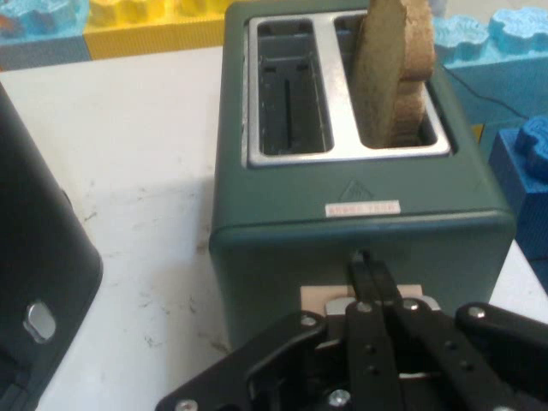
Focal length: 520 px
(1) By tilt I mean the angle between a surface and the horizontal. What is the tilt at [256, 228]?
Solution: 20 degrees
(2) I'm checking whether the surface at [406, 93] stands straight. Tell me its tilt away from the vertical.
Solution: 22 degrees
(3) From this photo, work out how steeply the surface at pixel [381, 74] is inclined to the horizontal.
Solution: 78 degrees
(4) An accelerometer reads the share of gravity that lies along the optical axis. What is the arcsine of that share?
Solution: 46 degrees
